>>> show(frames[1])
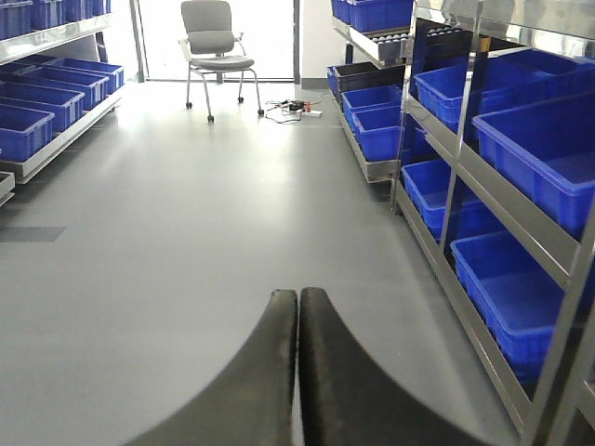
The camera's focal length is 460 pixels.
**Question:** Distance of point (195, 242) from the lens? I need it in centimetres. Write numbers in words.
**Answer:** Two hundred nine centimetres.

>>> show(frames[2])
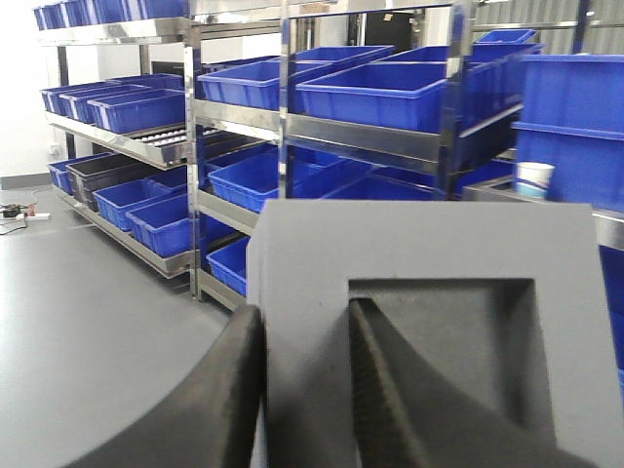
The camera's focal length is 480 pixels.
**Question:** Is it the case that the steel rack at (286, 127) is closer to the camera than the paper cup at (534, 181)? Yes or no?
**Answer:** No.

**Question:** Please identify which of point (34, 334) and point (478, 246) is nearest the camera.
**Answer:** Point (478, 246).

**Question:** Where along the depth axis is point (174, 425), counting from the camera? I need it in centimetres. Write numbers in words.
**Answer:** Seven centimetres.

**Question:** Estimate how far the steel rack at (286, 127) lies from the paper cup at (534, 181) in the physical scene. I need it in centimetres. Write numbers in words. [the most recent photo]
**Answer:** Eighty-three centimetres.

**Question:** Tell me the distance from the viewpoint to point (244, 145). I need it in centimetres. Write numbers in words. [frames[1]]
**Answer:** Three hundred forty-four centimetres.

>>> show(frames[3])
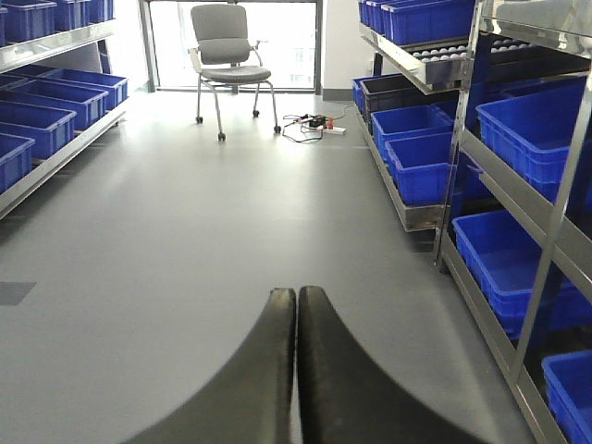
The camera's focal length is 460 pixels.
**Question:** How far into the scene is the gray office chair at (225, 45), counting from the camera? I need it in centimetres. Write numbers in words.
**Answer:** Three hundred forty-seven centimetres.

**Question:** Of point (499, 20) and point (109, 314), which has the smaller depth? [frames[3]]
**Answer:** Point (499, 20).

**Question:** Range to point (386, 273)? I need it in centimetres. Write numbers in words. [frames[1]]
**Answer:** One hundred eighty-three centimetres.

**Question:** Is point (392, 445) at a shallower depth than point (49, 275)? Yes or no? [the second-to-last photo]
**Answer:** Yes.

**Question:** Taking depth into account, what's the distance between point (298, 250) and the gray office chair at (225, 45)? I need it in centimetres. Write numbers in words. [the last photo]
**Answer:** Two hundred fifteen centimetres.

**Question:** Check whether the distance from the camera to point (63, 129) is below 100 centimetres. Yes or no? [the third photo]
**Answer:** No.

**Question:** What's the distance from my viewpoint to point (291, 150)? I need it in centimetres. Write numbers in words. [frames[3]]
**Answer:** Three hundred six centimetres.

